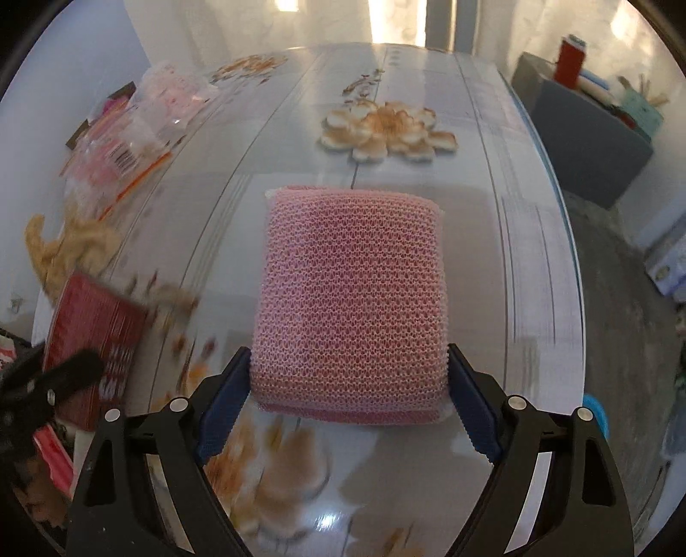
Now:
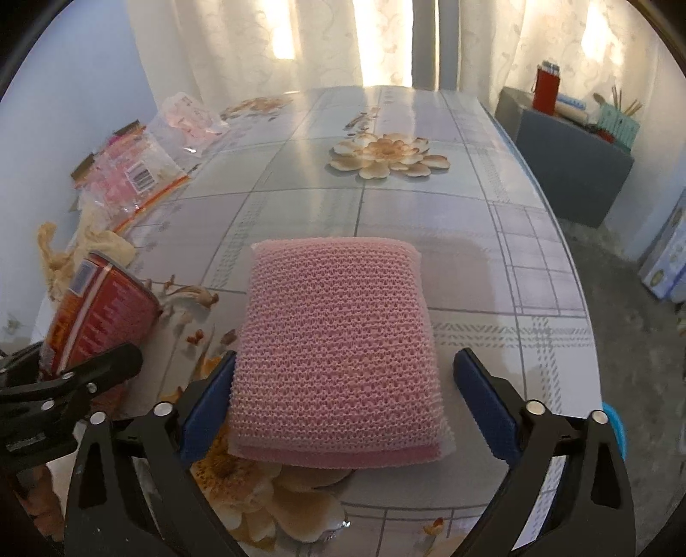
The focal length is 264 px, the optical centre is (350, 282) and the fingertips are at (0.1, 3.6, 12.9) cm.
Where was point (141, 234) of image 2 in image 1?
[125, 222]
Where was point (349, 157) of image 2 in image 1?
[343, 130]
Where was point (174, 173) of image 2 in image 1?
[157, 151]
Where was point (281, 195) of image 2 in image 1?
[265, 179]
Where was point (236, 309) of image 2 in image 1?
[216, 314]
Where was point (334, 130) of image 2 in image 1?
[330, 96]
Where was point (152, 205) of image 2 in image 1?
[135, 187]
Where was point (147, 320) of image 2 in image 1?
[134, 322]
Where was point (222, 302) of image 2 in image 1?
[202, 306]
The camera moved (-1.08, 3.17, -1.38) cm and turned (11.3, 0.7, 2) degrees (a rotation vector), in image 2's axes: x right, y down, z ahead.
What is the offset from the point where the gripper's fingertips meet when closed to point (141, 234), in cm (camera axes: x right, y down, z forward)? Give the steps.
In image 1: (125, 222)
Lens distortion: too large to triangulate
Depth by eye: about 19.7 cm
Right of the camera: about -20.5 cm
Down from the camera: about -4.7 cm
From the fingertips = (right, down, depth) - fingertips = (-20.5, -4.7, 19.7) - (0.1, 3.6, 12.9) = (-20.6, -8.3, 6.8) cm
Between the fingers? no
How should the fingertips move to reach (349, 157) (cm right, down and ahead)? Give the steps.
In image 1: (343, 130)
Lens distortion: too large to triangulate
Depth by eye: about 22.5 cm
Right of the camera: about 0.0 cm
Down from the camera: about -11.6 cm
From the fingertips = (right, down, depth) - fingertips = (0.0, -11.6, 22.5) - (0.1, 3.6, 12.9) = (-0.1, -15.2, 9.6) cm
Between the fingers? no
